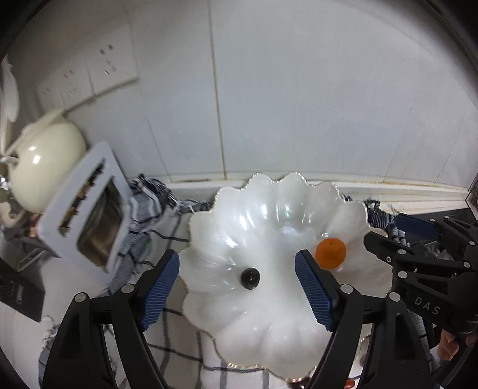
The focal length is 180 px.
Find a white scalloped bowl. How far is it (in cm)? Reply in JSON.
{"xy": [269, 323], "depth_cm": 19.4}
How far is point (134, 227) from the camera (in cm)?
28.1
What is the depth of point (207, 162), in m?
0.302
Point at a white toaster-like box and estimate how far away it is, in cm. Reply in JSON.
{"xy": [87, 209], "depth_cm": 19.2}
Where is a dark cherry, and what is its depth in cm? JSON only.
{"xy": [250, 278], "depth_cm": 21.9}
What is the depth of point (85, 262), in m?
0.176
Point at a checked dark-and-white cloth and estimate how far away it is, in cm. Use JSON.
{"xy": [155, 209], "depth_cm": 29.4}
